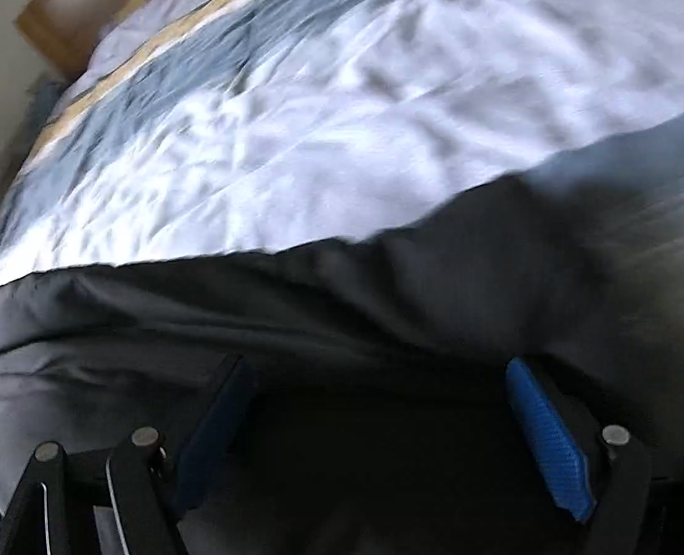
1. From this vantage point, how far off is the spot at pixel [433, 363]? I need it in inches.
4.9 inches
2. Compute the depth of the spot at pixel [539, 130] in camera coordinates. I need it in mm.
187 millimetres
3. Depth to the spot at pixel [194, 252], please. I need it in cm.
27.9 centimetres
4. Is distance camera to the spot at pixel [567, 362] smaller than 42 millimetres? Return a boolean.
false
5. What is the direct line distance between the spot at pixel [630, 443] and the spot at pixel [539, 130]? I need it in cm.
18.3 centimetres
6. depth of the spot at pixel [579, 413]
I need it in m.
0.077 metres
